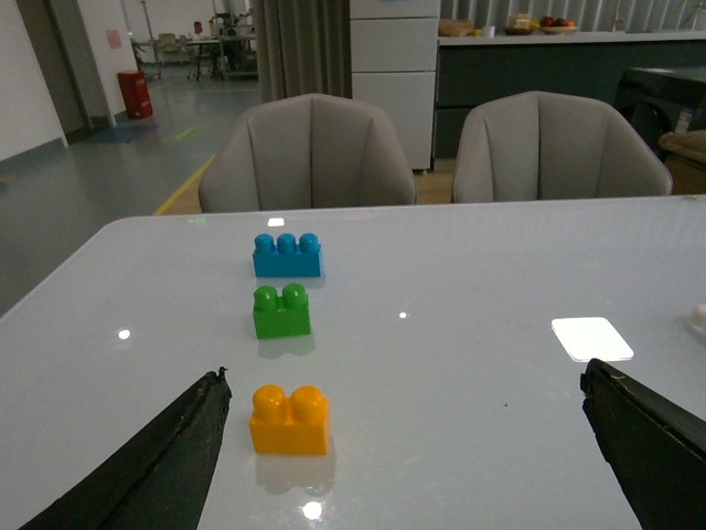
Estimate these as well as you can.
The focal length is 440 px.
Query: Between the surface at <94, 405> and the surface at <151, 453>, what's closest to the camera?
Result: the surface at <151, 453>
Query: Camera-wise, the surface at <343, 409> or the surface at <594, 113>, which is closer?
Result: the surface at <343, 409>
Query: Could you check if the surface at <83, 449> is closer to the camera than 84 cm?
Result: yes
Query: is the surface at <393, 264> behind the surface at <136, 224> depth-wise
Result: no
